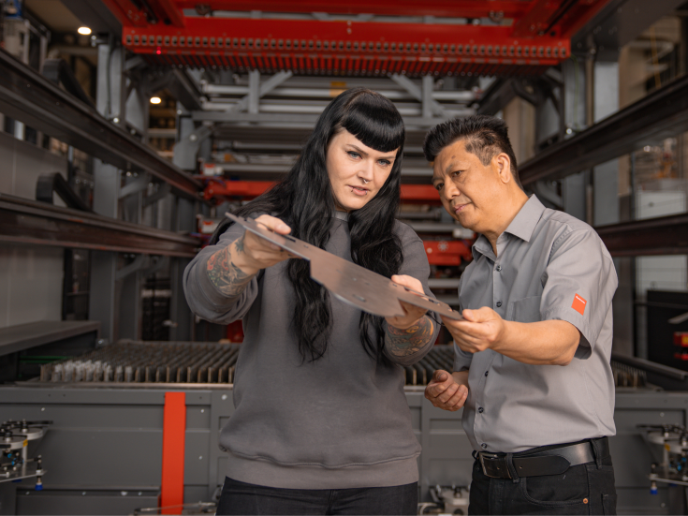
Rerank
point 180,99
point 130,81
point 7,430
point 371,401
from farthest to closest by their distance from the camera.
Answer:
1. point 180,99
2. point 130,81
3. point 7,430
4. point 371,401

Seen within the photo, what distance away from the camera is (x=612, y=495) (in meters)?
1.22

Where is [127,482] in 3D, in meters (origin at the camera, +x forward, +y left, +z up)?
(2.26, 0.90, -0.94)

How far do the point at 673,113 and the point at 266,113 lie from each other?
300cm

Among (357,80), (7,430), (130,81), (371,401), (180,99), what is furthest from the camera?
(357,80)

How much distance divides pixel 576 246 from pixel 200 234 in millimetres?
3593

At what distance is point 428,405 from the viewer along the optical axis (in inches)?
91.3

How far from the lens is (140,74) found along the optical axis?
141 inches

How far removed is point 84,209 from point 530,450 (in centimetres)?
275

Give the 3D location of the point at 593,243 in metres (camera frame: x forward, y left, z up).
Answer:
(1.19, -0.54, 0.03)

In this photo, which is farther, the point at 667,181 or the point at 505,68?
the point at 667,181

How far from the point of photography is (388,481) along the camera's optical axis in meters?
1.06

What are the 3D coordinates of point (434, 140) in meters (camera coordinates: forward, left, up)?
(1.45, -0.24, 0.31)

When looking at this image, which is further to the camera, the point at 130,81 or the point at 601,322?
the point at 130,81

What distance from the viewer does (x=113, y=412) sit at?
228 centimetres

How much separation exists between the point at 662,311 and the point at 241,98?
167 inches

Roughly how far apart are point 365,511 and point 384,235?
0.54 m

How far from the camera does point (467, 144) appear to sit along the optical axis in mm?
1372

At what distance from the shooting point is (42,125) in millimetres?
2371

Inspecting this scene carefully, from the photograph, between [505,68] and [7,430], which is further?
[505,68]

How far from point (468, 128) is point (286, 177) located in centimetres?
51

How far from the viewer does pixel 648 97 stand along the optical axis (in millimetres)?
2332

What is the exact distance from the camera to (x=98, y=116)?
2.63m
